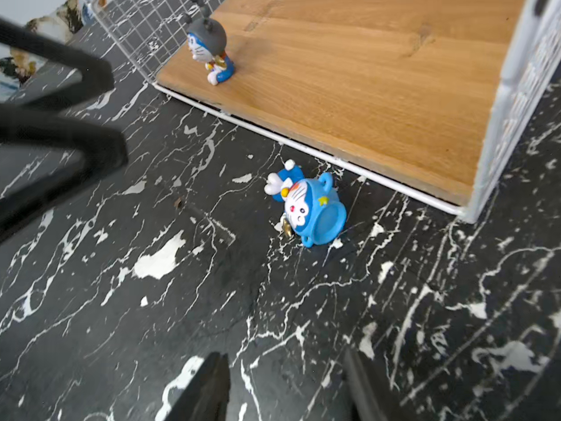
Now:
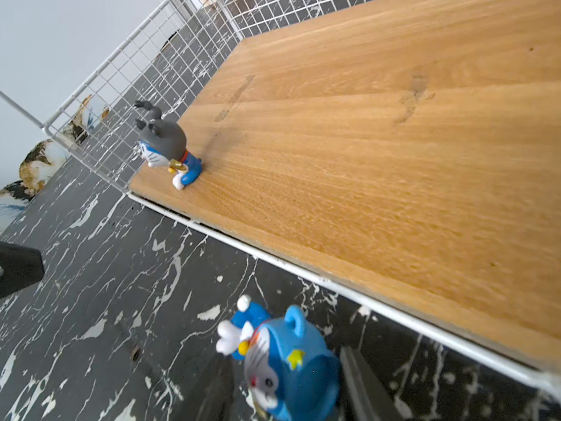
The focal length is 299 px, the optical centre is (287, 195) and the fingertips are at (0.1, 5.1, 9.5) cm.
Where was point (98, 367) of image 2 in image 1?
[144, 212]
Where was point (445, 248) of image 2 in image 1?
[421, 140]
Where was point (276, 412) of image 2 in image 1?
[302, 228]
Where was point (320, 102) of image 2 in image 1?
[344, 30]
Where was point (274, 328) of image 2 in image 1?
[311, 182]
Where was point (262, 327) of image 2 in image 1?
[302, 181]
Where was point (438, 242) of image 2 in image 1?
[417, 136]
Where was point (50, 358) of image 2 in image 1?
[93, 206]
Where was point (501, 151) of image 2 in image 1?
[469, 86]
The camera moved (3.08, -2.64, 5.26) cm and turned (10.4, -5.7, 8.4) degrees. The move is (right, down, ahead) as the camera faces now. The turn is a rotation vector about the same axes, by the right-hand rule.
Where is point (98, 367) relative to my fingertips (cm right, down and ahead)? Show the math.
Same point in image 1: (144, 212)
Lens distortion: small
Without the rotation = (144, 212) rotated by (-10.4, 5.7, -8.4) degrees = (183, 284)
Disparity in x = 183 - 98 = 85 px
Pixels from centre = 183 - 287 = -104 px
Depth = (focal length · move right - pixels from centre · move ahead) / disparity = (299 · 3.08 - (-104) · 5.26) / 85 = (920.92 - (-547.04)) / 85 = 1467.96 / 85 = 17.3 cm
Right of the camera ≈ -10.9 cm
Down from the camera ≈ 9.3 cm
Offset = (right, down, depth) - fingertips = (-10.9, 9.3, 17.3) - (0.1, 5.1, 9.5) = (-11.0, 4.2, 7.8) cm
Between the fingers? no
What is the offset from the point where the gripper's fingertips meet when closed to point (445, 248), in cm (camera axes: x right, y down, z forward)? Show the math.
Same point in image 1: (421, 140)
Lens distortion: small, but non-square pixels can throw off triangulation
Estimated depth ≈ 9.9 cm
Right of the camera ≈ 5.3 cm
Down from the camera ≈ 1.6 cm
Offset = (right, down, depth) - fingertips = (5.3, 1.6, 9.9) - (0.1, 5.1, 9.5) = (5.2, -3.5, 0.4) cm
Between the fingers? no
